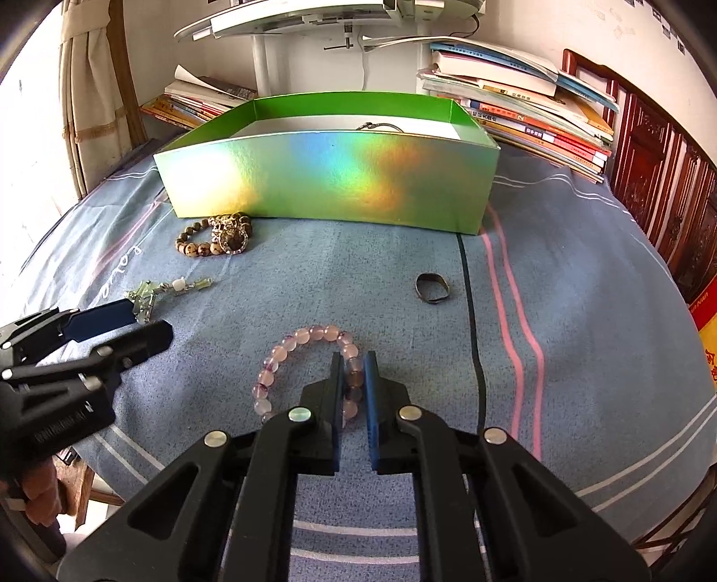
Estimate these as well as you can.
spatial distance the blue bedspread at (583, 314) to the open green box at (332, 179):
0.201 m
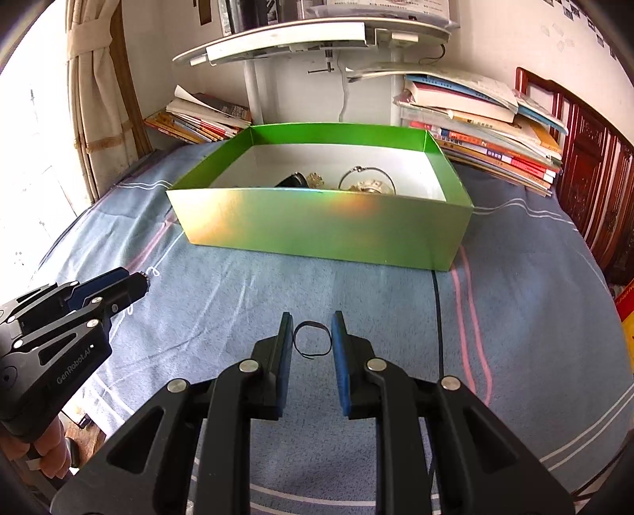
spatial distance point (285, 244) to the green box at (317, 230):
0.037 m
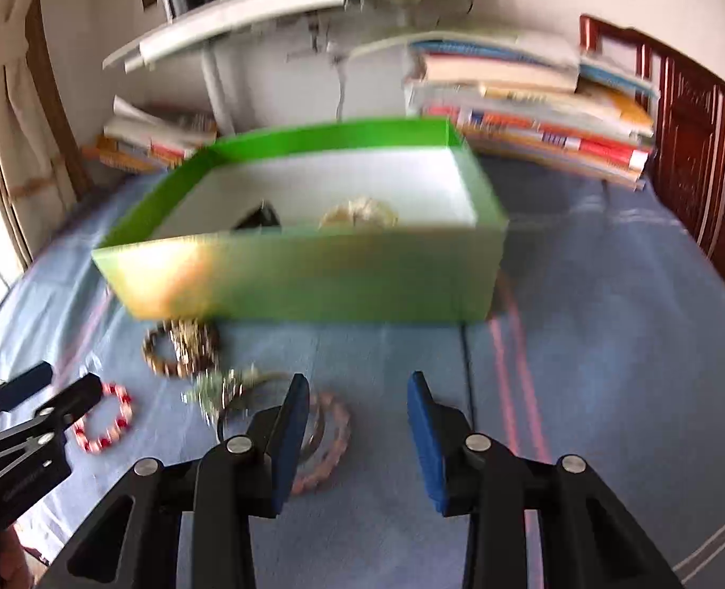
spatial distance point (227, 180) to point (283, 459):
0.348 m
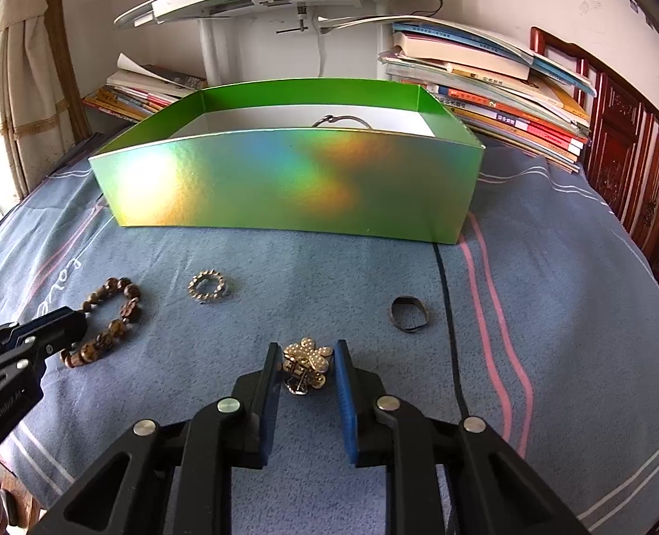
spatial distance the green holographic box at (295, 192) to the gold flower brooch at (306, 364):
0.102 m
